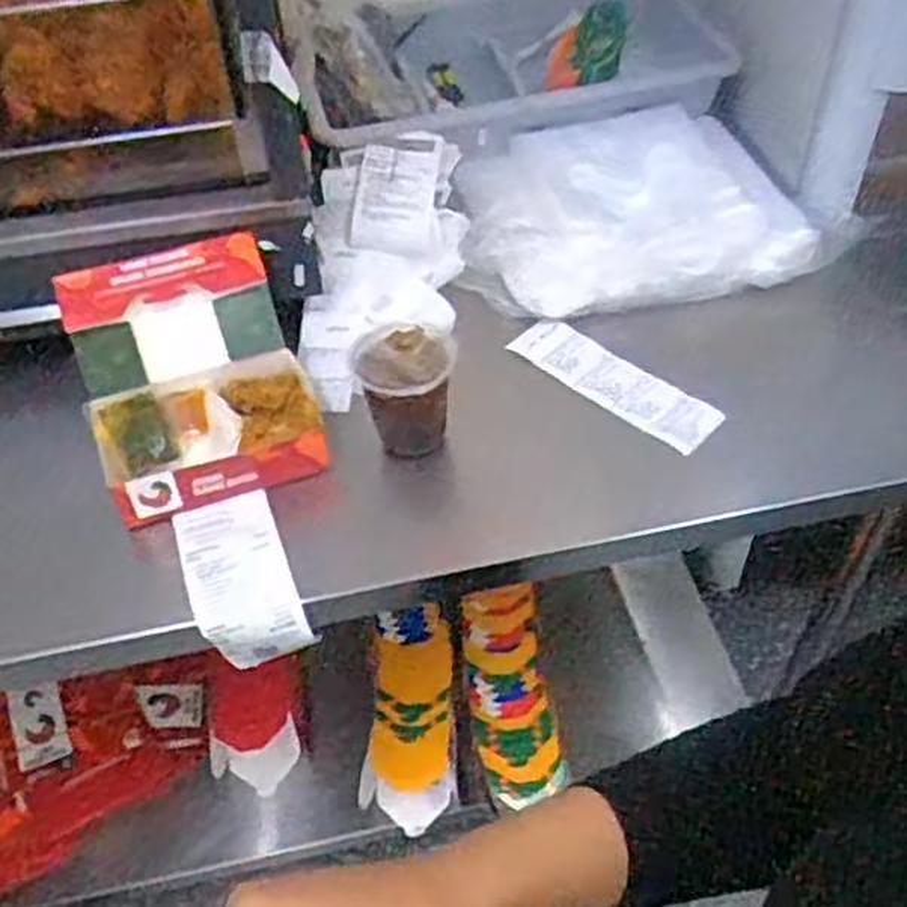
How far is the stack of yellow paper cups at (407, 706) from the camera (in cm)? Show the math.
Endpoints: (411, 608), (409, 837)
Physical size: about 30.2 cm
Apparent size = sqrt((411 - 409)^2 + (837 - 608)^2) = 229 px
Focal length: about 960 px
Distance from the camera = focal length * physical size / apparent size = 960 * 30.2 / 229 = 126.6 cm
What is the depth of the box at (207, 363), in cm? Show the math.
Endpoints: (154, 253), (228, 497)
Physical size: about 21.7 cm
Apparent size = sqrt((228 - 154)^2 + (497 - 253)^2) = 255 px
Distance from the camera = focal length * physical size / apparent size = 960 * 21.7 / 255 = 81.7 cm
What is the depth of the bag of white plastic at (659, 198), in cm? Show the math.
Endpoints: (457, 281), (862, 222)
Physical size: about 43.1 cm
Apparent size = sqrt((862 - 457)^2 + (281 - 222)^2) = 409 px
Distance from the camera = focal length * physical size / apparent size = 960 * 43.1 / 409 = 101.2 cm
